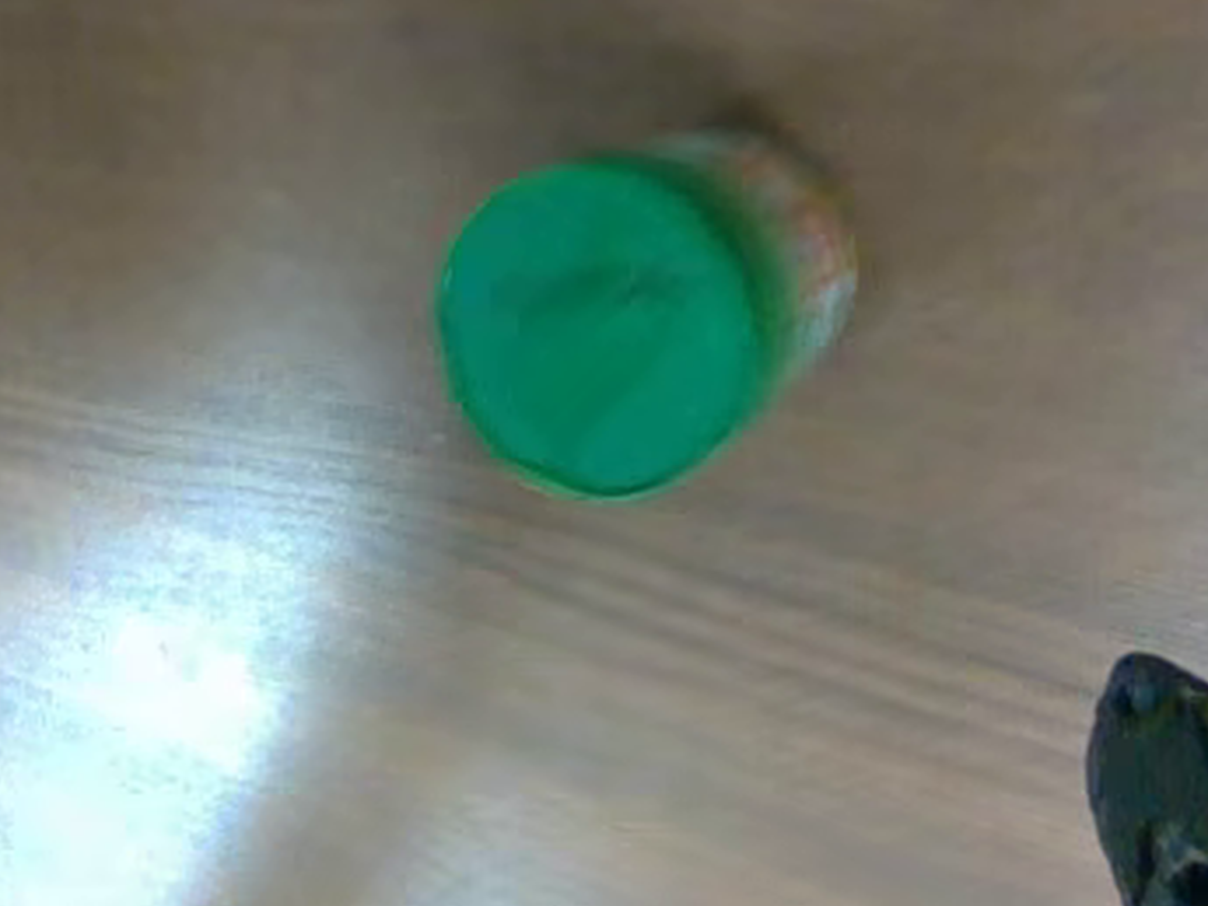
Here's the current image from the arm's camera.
1. Would the green-lidded jar at (653,267) make it through a 4 cm-wide passage?
nope
